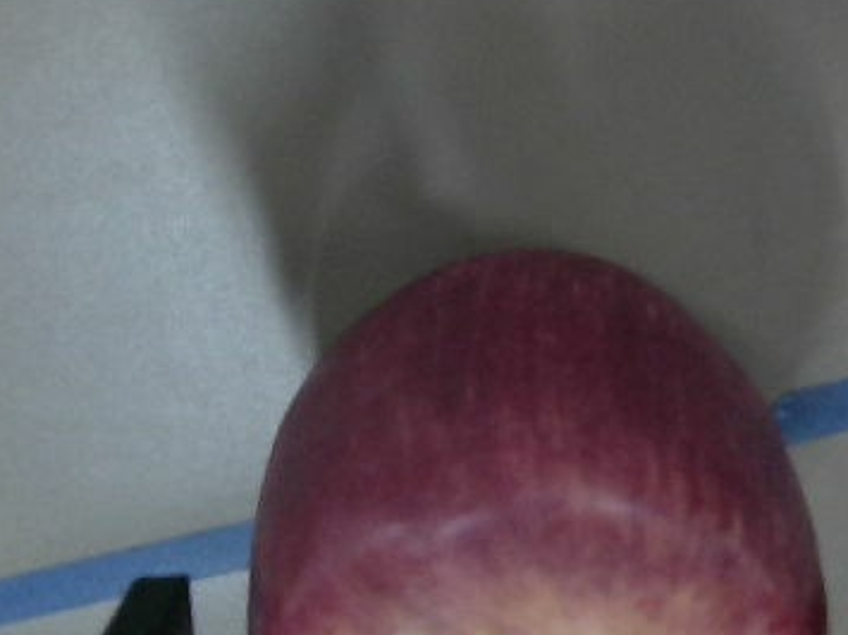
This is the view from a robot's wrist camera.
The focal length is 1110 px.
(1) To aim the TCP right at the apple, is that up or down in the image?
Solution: up
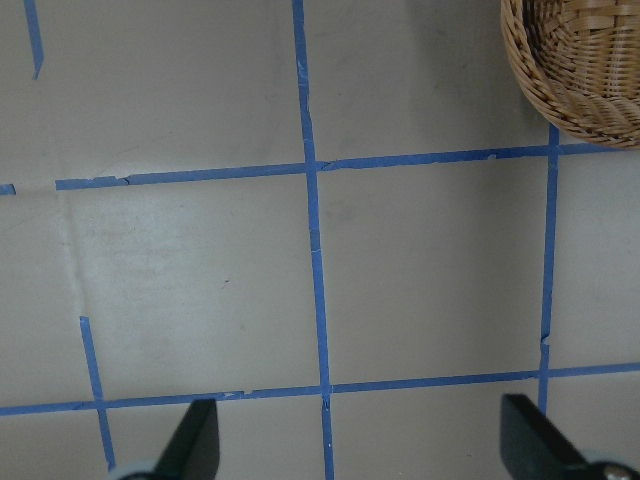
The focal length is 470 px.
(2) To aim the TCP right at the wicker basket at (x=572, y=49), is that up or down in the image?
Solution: up
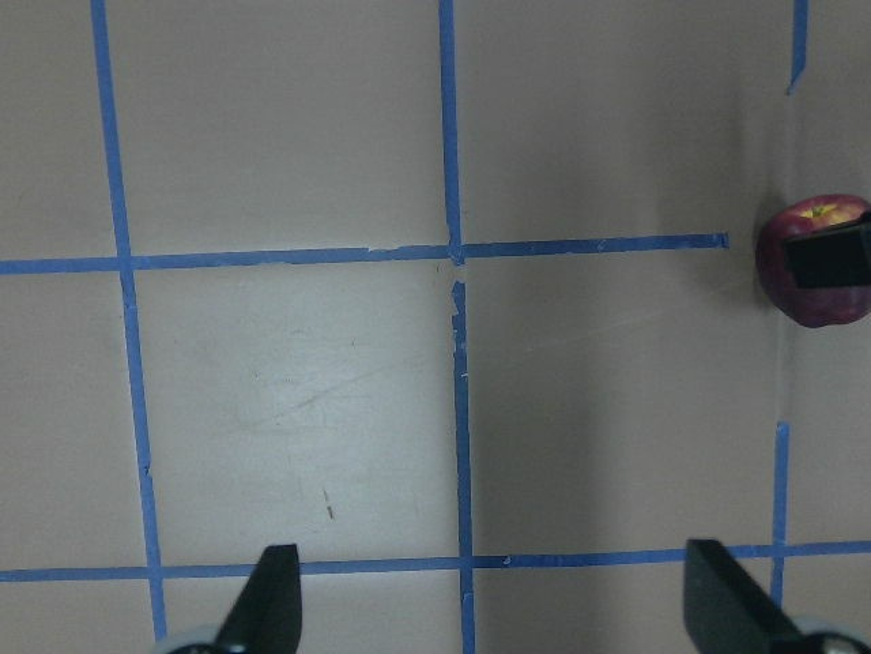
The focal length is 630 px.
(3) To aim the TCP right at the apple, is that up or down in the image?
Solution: up
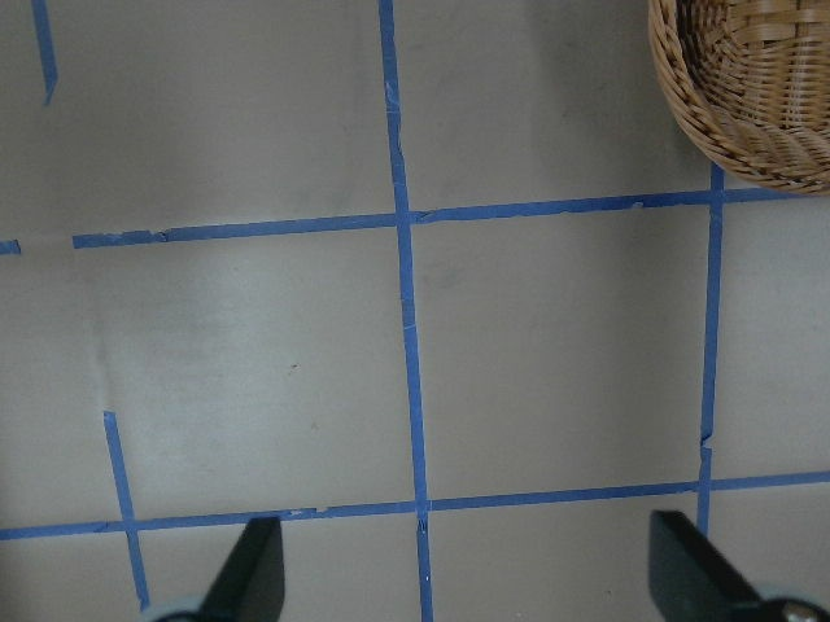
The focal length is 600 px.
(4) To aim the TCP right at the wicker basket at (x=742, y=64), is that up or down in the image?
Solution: up
